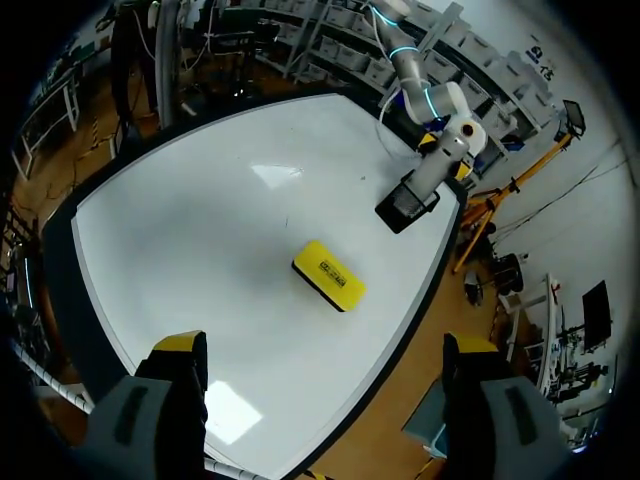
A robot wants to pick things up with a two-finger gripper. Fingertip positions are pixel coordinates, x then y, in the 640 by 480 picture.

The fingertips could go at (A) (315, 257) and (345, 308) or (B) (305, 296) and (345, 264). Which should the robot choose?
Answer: B

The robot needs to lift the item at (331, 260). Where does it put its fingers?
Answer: [[315, 307], [342, 261]]

